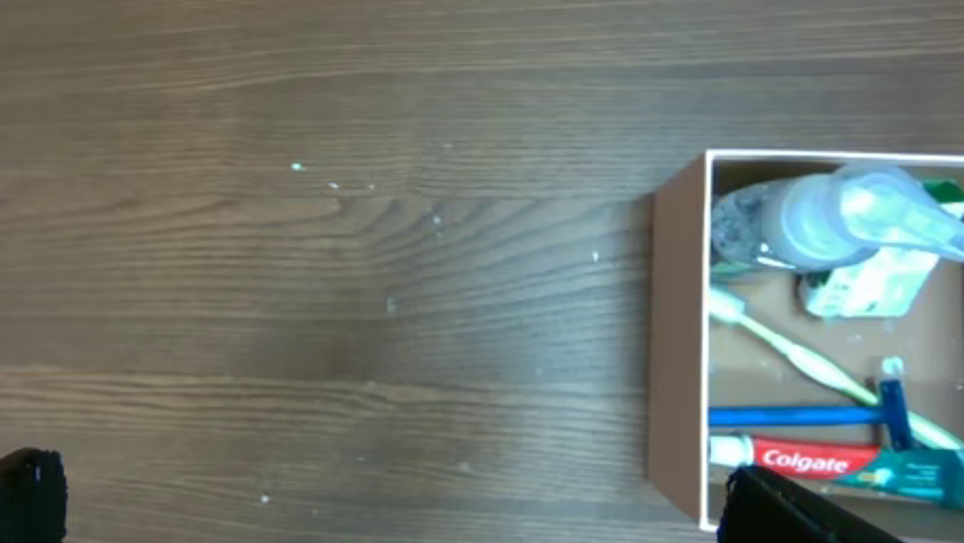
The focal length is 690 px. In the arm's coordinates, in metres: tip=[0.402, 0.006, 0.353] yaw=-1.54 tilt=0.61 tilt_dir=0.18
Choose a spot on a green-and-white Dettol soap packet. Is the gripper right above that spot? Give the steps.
Green-and-white Dettol soap packet: at (871, 288)
Where the gripper would land: (443, 378)
Error right in the picture ≈ 0.245 m
Error up in the picture ≈ 0.056 m
Picture right, in the arm's axes = (cos(yaw), sin(yaw)) = (cos(-1.54), sin(-1.54)) = (0.031, -1.000)
Picture up, in the arm's axes = (-sin(yaw), cos(yaw)) = (1.000, 0.031)
Move = error right × picture right + error up × picture up = 0.245 × (0.031, -1.000) + 0.056 × (1.000, 0.031) = (0.064, -0.243) m
Goal = tip + move = (0.402, 0.006) + (0.064, -0.243) = (0.466, -0.237) m
Distance to move = √(0.064² + (-0.243)²) = 0.251 m
Lined up (within 0.02 m)? 0.251 ≥ 0.02, so no
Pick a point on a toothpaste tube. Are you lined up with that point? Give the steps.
Toothpaste tube: at (924, 475)
Where the gripper would land: (443, 378)
Error right in the picture ≈ 0.281 m
Error up in the picture ≈ -0.051 m
Picture right, in the arm's axes = (cos(yaw), sin(yaw)) = (cos(-1.54), sin(-1.54)) = (0.031, -1.000)
Picture up, in the arm's axes = (-sin(yaw), cos(yaw)) = (1.000, 0.031)
Move = error right × picture right + error up × picture up = 0.281 × (0.031, -1.000) + (-0.051) × (1.000, 0.031) = (-0.042, -0.283) m
Goal = tip + move = (0.402, 0.006) + (-0.042, -0.283) = (0.360, -0.277) m
Distance to move = √((-0.042)² + (-0.283)²) = 0.286 m
Lined up (within 0.02 m)? 0.286 ≥ 0.02, so no
